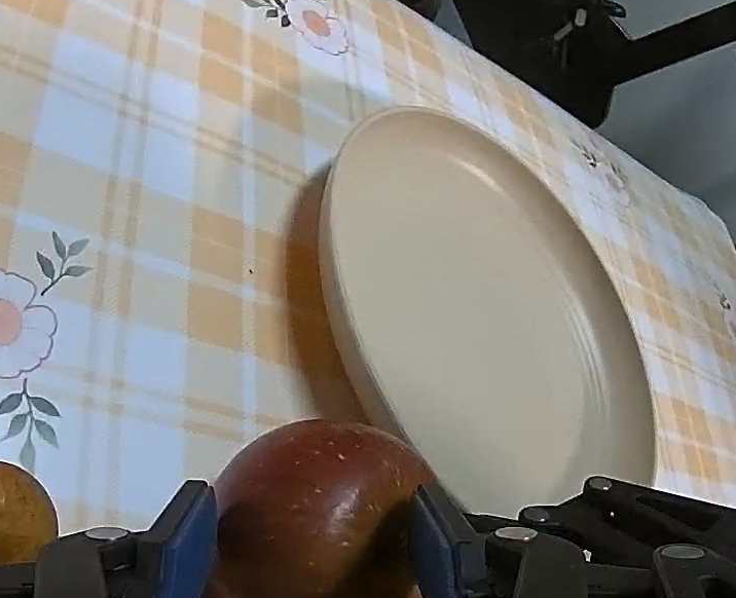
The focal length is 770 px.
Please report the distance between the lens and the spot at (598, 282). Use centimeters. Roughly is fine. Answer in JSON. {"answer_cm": 37}
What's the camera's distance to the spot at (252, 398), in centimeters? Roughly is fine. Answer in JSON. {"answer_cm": 23}
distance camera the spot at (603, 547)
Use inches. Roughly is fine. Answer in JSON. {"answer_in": 8}
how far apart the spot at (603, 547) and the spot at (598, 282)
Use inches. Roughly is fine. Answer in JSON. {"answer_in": 8}
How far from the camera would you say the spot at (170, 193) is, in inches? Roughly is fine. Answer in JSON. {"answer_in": 9}
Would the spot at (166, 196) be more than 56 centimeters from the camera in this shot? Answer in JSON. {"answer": false}
